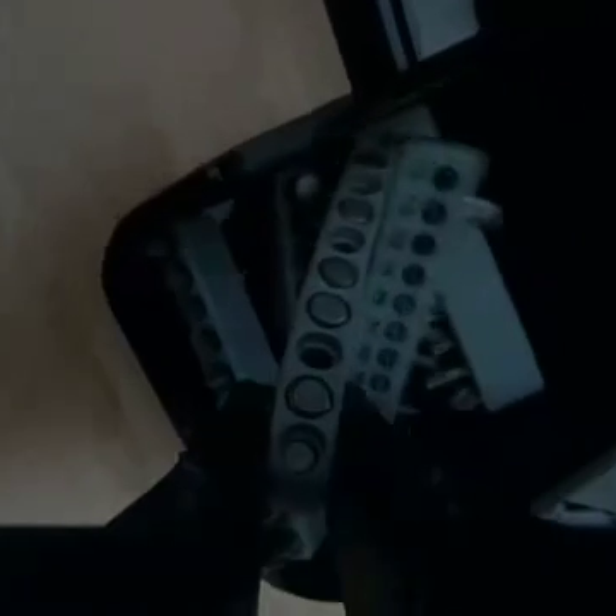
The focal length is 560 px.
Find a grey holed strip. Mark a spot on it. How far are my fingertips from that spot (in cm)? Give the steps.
Where the fingertips would meet: pixel (287, 406), depth: about 10.9 cm
Grey holed strip: pixel (394, 221), depth: about 10.8 cm
Ahead = object depth - fingertip depth = 10.8 - 10.9 = -0.1 cm
Right of the fingertips: about 2.1 cm
Down from the fingertips: about -3.6 cm
Distance = sqrt(ahead^2 + right^2 + down^2) = sqrt((-0.1)^2 + 2.1^2 + (-3.6)^2) = 4.2 cm
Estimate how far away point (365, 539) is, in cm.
7.3
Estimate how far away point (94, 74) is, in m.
0.142
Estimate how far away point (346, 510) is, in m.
0.080
